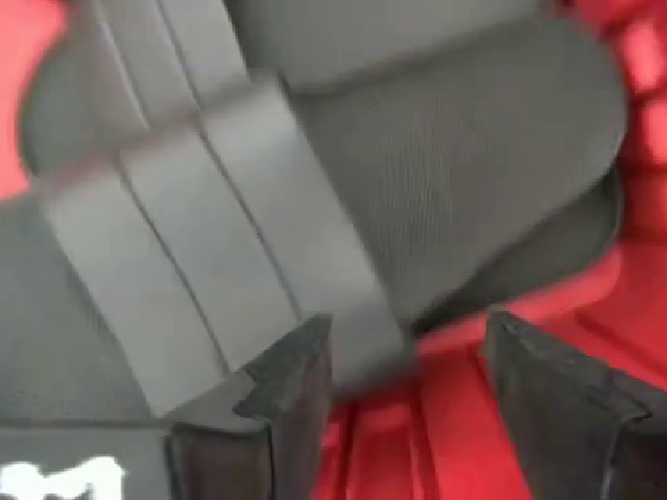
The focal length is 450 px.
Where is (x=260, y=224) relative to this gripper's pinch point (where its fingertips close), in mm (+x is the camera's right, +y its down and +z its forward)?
(-40, -27, 30)

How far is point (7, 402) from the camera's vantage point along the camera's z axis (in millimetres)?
141

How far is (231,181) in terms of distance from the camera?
136mm

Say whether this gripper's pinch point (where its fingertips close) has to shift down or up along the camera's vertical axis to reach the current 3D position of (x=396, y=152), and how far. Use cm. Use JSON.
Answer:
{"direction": "up", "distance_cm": 5.8}

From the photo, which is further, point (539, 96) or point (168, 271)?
point (539, 96)

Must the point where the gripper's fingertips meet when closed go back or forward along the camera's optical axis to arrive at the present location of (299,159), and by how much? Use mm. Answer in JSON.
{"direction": "forward", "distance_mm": 28}

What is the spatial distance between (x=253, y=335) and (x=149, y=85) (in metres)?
0.114

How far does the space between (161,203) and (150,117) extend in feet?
0.223

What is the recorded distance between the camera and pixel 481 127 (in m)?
0.179

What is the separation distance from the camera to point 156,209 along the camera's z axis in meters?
0.137

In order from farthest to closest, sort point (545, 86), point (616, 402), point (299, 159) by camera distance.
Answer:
point (545, 86)
point (299, 159)
point (616, 402)

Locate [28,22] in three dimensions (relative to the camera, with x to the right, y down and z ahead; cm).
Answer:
(-16.8, -12.6, 26.0)

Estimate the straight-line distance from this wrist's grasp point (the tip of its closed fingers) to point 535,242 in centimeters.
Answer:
13.3

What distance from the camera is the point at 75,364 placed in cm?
14.6

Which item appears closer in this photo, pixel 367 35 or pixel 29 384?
pixel 29 384

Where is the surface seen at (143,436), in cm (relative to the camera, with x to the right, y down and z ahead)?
(-1.4, 1.4, 3.5)

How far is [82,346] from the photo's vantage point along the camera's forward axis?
0.147 meters

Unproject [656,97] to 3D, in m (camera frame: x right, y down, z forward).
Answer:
(0.130, -0.061, 0.170)

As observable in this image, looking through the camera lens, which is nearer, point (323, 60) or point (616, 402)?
point (616, 402)

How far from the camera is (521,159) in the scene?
0.181 meters

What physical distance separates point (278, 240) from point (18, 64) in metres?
0.224

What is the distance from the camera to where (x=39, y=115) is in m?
0.234

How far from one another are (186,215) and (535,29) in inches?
6.07

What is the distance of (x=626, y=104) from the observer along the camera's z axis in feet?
0.598

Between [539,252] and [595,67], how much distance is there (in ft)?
0.277

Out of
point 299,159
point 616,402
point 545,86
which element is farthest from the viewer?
point 545,86

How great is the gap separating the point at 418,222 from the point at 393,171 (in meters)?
0.023
